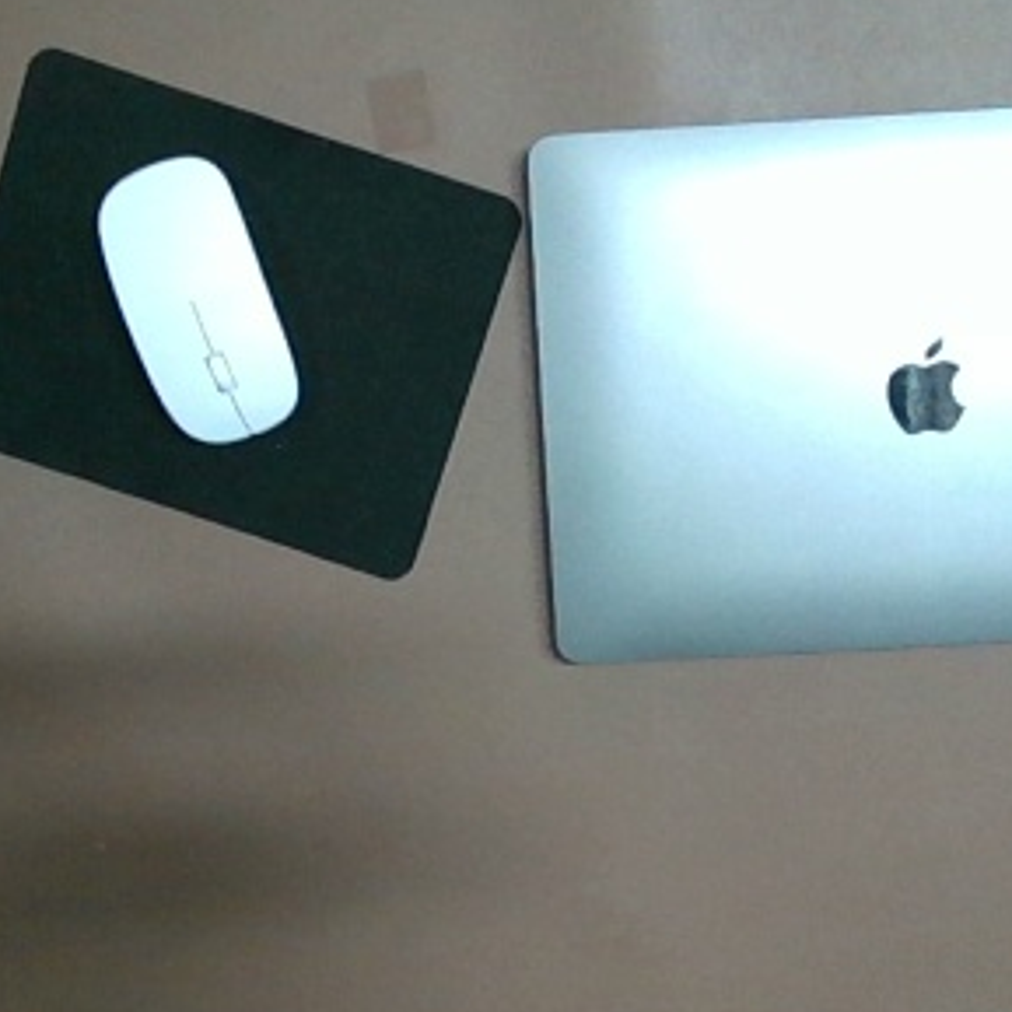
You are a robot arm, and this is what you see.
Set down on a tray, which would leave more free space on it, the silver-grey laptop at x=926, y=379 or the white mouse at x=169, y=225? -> the white mouse
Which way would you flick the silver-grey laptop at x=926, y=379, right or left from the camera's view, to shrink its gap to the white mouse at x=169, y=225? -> left
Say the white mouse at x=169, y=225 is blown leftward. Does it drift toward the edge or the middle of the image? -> the edge
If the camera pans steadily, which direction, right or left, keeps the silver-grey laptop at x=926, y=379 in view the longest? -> right
